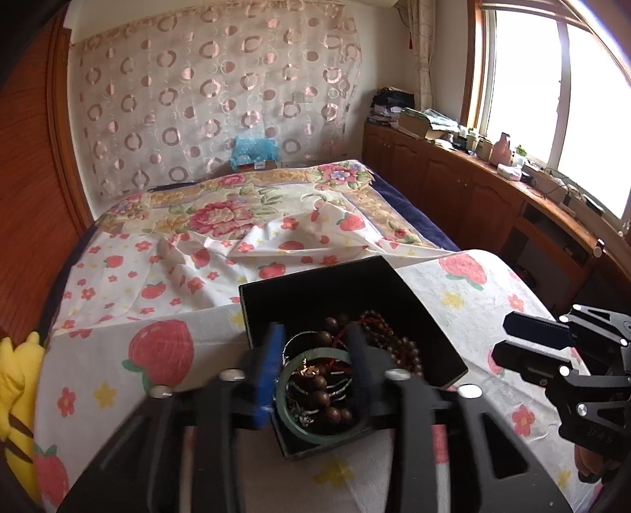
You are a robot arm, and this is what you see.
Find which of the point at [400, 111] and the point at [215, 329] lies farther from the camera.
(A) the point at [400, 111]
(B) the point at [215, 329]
(A) the point at [400, 111]
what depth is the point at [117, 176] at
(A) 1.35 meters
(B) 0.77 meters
(A) 1.35 meters
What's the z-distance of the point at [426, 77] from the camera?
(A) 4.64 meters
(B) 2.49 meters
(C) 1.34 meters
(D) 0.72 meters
(C) 1.34 meters
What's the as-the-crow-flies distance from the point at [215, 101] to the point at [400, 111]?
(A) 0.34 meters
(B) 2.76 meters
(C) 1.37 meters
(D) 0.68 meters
(C) 1.37 meters
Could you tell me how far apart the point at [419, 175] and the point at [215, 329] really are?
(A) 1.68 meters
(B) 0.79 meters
(A) 1.68 meters
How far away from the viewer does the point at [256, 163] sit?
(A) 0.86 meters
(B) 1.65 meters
(B) 1.65 meters
